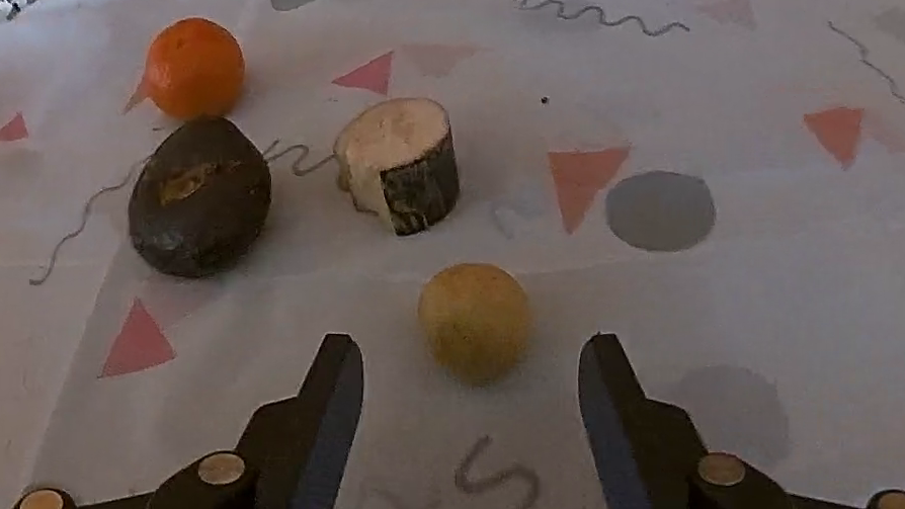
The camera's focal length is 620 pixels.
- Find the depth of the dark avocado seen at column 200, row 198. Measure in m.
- Looks like 0.160 m.
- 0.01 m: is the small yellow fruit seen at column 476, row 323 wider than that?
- Yep.
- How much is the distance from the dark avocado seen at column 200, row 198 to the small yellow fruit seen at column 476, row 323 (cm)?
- About 8.5 cm, straight-line.
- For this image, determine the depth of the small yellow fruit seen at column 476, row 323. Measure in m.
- Its depth is about 0.128 m.
